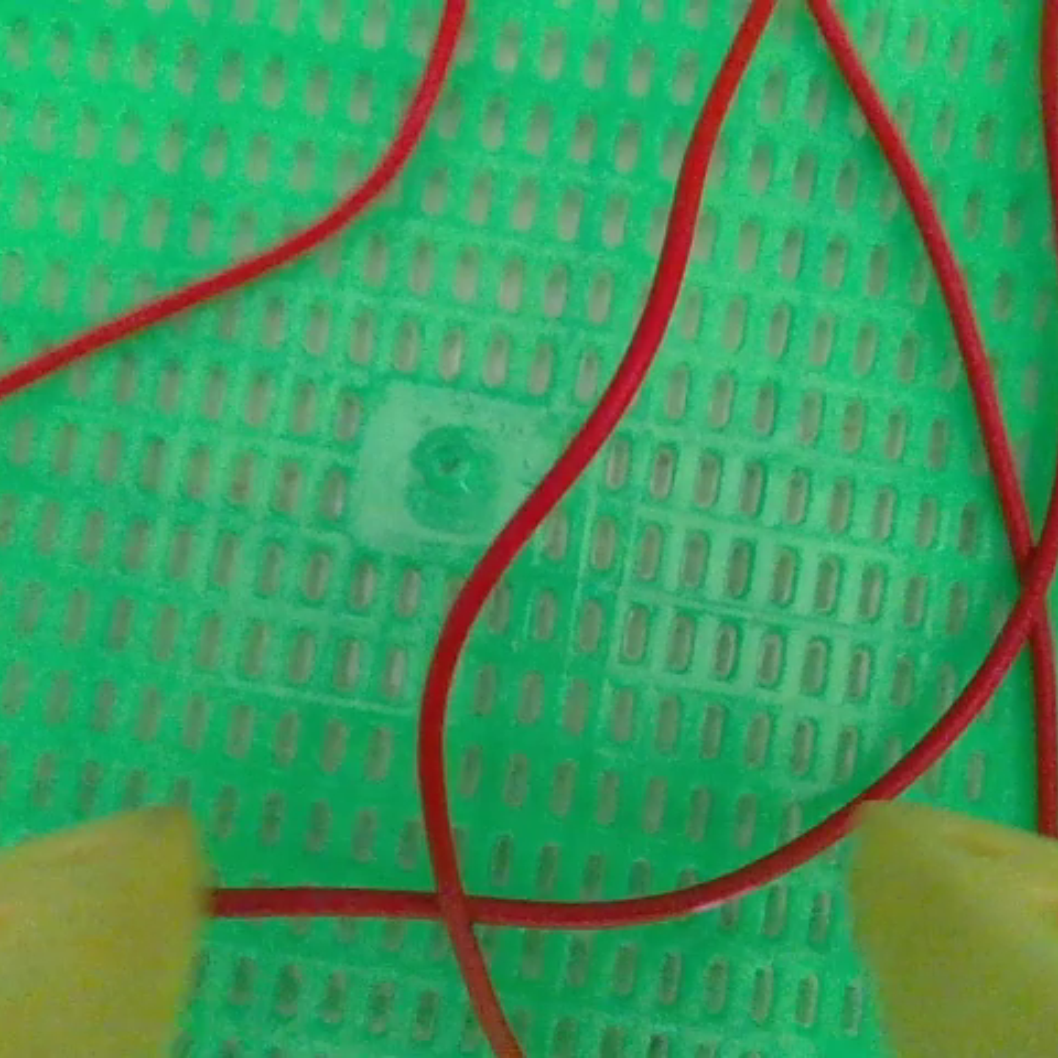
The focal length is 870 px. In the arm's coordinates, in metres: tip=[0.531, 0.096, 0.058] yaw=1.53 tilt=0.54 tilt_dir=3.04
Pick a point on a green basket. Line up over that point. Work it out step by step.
Green basket: pixel (164, 583)
Where the gripper would land: (517, 792)
Offset right in the image ≈ -0.049 m
Offset up in the image ≈ 0.030 m
Image right, in the arm's axes = (cos(yaw), sin(yaw)) = (cos(1.53), sin(1.53)) = (0.041, 0.999)
Image up, in the arm's axes = (-sin(yaw), cos(yaw)) = (-0.999, 0.041)
Move = offset right × image right + offset up × image up = -0.049 × (0.041, 0.999) + 0.030 × (-0.999, 0.041) = (-0.032, -0.048) m
Target = tip + move = (0.531, 0.096) + (-0.032, -0.048) = (0.499, 0.048) m
Distance to move = √((-0.032)² + (-0.048)²) = 0.058 m
Lined up before moving (within 0.02 m)? 0.058 ≥ 0.02, so no
